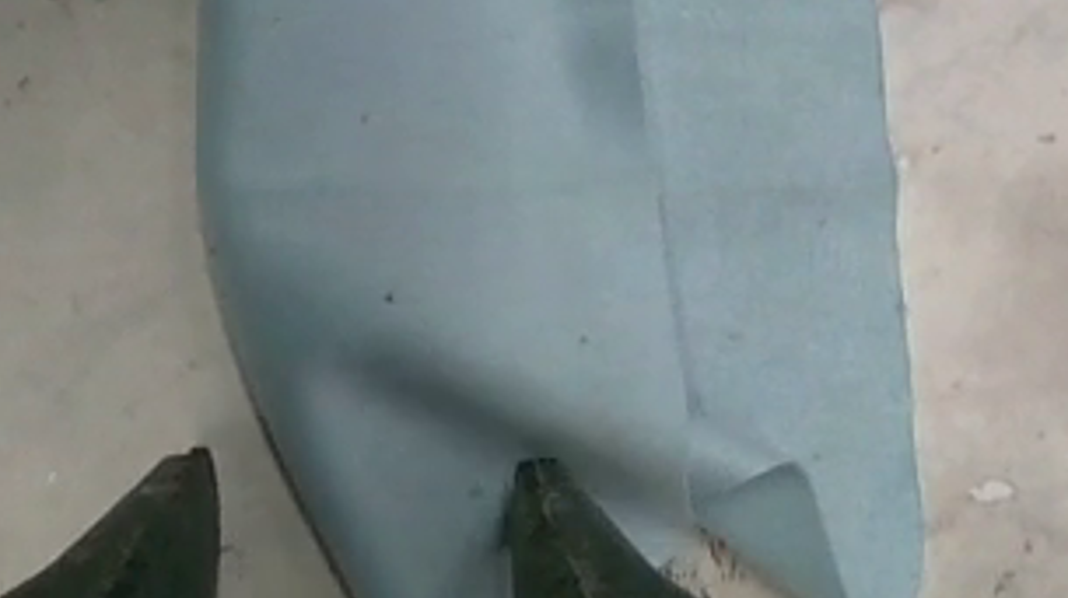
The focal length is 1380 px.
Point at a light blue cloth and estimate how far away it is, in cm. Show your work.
Location: (548, 166)
Endpoints: (202, 107), (879, 56)
Span in pixels = √((879 - 202)² + (107 - 56)²) = 679 px
Physical span ≈ 7.8 cm
Distance = focal length × physical span / span in pixels = 1380 × 7.8 / 679 = 15.9 cm
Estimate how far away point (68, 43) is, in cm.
16.0
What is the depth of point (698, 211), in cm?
15.7
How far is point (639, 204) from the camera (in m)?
0.155
